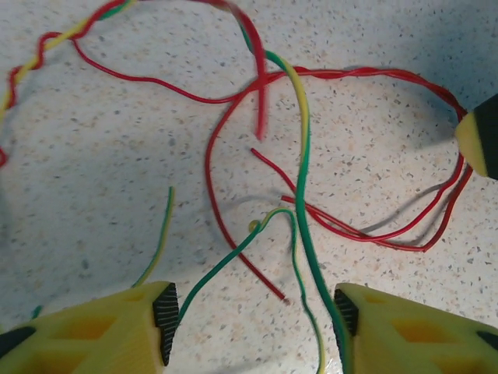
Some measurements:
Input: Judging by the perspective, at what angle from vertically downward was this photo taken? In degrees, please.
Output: 12
